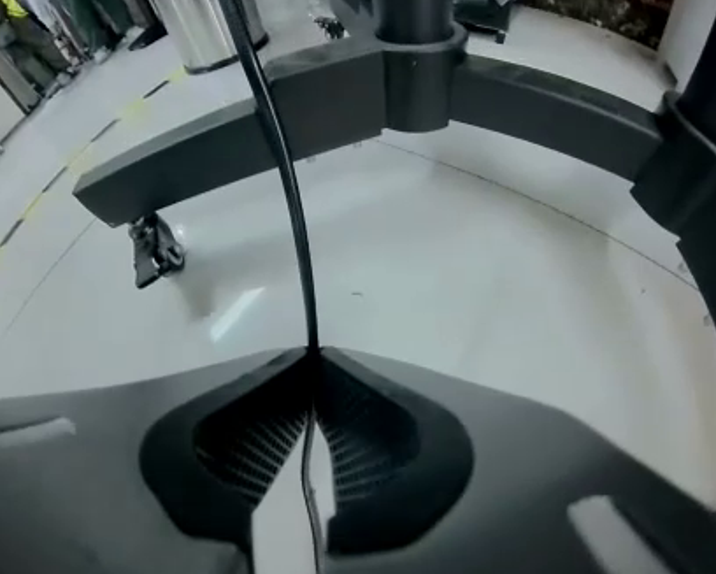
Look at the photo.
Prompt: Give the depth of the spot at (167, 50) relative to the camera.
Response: 23.6 inches.

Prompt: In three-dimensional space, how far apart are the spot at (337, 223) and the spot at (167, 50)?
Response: 45.6 inches.

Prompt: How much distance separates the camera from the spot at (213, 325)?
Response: 7.9 inches.

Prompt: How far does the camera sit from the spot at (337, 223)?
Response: 8.9 inches.

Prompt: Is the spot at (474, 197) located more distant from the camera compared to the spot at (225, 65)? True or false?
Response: False.

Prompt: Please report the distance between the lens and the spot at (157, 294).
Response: 8.5 inches.

